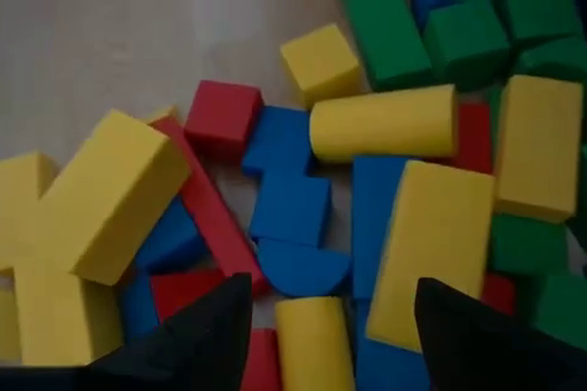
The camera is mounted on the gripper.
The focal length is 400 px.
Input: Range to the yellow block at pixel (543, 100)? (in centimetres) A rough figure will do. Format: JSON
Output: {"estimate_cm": 17}
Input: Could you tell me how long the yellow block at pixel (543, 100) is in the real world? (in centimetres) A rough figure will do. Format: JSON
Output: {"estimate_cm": 6}
